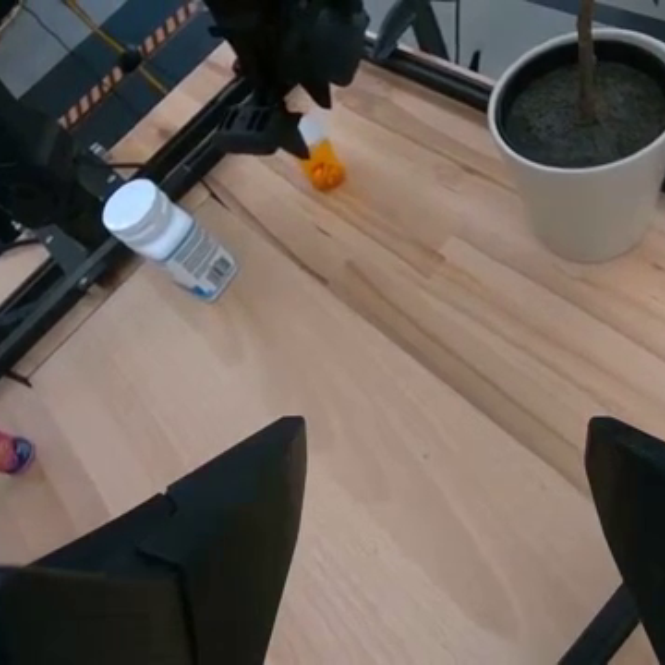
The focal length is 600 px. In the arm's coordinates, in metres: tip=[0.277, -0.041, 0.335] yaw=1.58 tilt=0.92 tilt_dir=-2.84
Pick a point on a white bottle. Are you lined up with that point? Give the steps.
White bottle: at (152, 224)
Where the gripper would land, going straight down: (570, 576)
Offset right in the image: about -0.211 m
Offset up in the image: about 0.199 m
Image right, in the arm's axes = (cos(yaw), sin(yaw)) = (cos(1.58), sin(1.58)) = (-0.009, 1.000)
Image up, in the arm's axes = (-sin(yaw), cos(yaw)) = (-1.000, -0.009)
Move = offset right * image right + offset up * image up = -0.211 * (-0.009, 1.000) + 0.199 * (-1.000, -0.009) = (-0.197, -0.213) m
Target = tip + move = (0.277, -0.041) + (-0.197, -0.213) = (0.080, -0.254) m
Length of the move = sqrt((-0.197)^2 + (-0.213)^2) = 0.290 m
Lined up (within 0.02 m)? 0.290 >= 0.02, so no
